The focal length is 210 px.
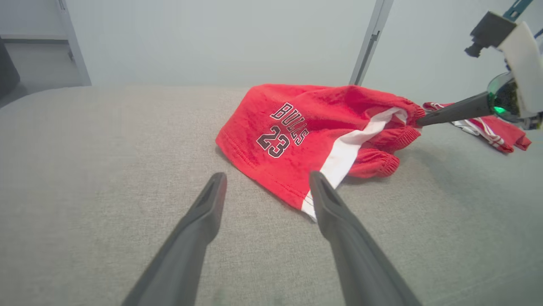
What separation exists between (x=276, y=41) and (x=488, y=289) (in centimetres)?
73.2

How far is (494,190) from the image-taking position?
298 millimetres

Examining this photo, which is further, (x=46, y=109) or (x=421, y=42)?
(x=421, y=42)

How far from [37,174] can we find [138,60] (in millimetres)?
538

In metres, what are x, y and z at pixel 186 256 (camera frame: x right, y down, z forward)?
(-0.025, 0.033, 0.063)

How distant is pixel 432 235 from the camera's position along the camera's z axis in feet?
0.734

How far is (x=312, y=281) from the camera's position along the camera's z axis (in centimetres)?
17.4

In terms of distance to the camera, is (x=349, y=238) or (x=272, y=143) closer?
(x=349, y=238)

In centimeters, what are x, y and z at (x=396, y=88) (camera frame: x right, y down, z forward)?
(55.9, -26.8, 91.7)

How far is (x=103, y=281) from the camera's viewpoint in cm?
14.8

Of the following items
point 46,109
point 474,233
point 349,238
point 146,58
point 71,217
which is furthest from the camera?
point 146,58

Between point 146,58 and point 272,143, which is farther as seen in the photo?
point 146,58

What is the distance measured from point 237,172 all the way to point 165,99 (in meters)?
0.230

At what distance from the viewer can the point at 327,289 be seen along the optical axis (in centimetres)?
17.2

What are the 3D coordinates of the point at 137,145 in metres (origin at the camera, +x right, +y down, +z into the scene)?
(-0.165, -0.004, 0.259)

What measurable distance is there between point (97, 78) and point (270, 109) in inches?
26.60

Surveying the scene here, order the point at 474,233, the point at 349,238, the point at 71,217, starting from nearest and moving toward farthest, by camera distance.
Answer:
the point at 349,238 < the point at 71,217 < the point at 474,233

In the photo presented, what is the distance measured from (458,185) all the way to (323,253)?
9.45 inches

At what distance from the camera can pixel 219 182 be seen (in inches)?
3.76

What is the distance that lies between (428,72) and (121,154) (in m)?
1.137

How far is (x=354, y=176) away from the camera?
263mm

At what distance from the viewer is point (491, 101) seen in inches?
8.83

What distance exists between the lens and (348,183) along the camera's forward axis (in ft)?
0.830
